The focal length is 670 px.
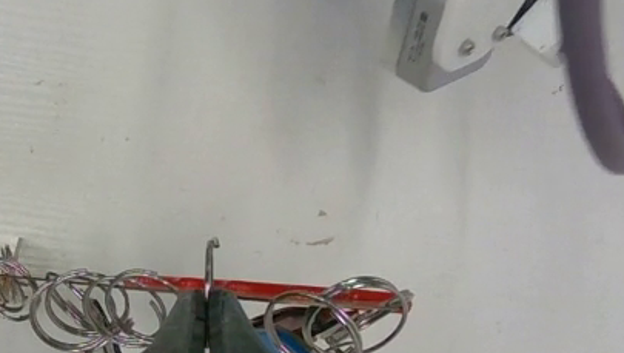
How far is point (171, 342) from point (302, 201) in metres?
0.277

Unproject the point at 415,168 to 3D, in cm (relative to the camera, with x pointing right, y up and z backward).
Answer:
(6.1, 0.4, -42.2)

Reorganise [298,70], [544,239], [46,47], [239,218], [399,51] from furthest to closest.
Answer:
[544,239]
[298,70]
[239,218]
[46,47]
[399,51]

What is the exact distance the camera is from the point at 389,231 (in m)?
0.404

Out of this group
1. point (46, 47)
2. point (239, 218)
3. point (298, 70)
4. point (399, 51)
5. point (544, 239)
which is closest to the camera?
point (399, 51)

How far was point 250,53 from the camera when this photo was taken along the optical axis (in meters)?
0.384

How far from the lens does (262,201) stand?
36.9 cm

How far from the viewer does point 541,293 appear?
0.450 metres

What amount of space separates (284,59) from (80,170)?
0.137 metres

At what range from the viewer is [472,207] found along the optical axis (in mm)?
437

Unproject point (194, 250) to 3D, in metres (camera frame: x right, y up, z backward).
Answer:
(-0.062, -0.039, -0.346)

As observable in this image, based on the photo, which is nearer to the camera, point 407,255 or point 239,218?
point 239,218

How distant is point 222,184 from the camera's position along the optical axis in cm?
36.0

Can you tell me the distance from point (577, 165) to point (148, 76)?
0.985ft

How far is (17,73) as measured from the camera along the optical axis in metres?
0.321

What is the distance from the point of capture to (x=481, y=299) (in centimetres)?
42.7

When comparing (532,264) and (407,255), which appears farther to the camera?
(532,264)

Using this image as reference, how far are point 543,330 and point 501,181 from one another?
99mm

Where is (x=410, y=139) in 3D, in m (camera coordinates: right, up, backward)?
(0.059, 0.022, -0.424)

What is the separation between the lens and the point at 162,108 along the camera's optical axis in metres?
0.353

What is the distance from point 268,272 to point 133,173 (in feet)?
0.299

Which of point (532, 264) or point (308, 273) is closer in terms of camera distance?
point (308, 273)

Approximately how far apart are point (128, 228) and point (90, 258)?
0.025 meters
